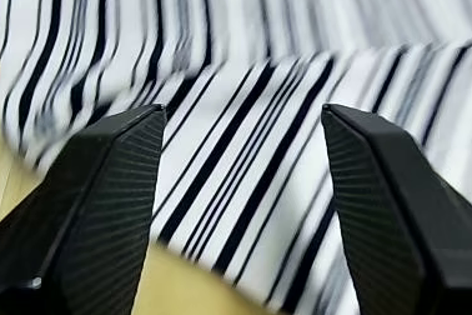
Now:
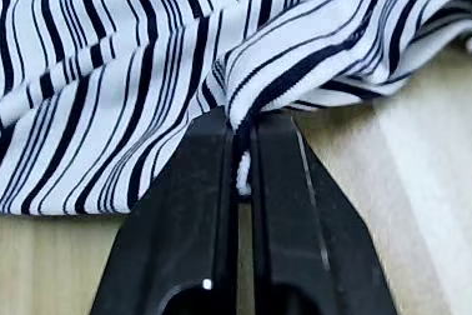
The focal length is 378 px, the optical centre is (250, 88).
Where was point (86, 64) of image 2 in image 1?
[196, 59]
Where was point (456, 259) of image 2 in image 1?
out of view
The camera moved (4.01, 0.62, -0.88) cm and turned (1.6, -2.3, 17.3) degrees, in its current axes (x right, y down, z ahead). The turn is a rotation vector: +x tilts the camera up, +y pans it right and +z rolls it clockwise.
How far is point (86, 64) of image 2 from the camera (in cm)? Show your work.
In image 1: (196, 59)
Lens distortion: small
Without the rotation = (196, 59) rotated by (-1.6, 2.3, -17.3) degrees = (207, 85)
Parallax in x = 207 - 86 = 121 px
Pixels from centre = 207 - 250 = -43 px
Depth = (focal length * move right - pixels from centre * move ahead) / parallax = (378 * 4.01 - (-43) * (-0.88)) / 121 = (1515.78 - 37.84) / 121 = 1477.94 / 121 = 12.2 cm
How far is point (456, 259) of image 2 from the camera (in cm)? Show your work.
In image 1: out of view, so can't triangulate
Depth by eye ≈ 9.1 cm
